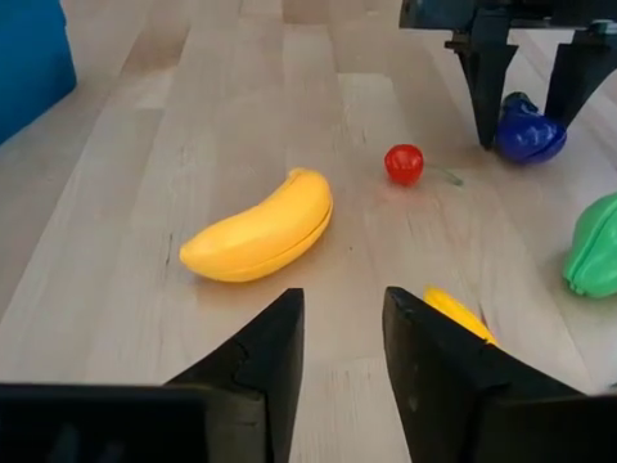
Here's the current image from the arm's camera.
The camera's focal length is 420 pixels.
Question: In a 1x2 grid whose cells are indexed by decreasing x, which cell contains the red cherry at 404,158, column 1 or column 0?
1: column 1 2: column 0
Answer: 2

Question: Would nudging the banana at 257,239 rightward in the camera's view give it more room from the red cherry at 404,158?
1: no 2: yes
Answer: 1

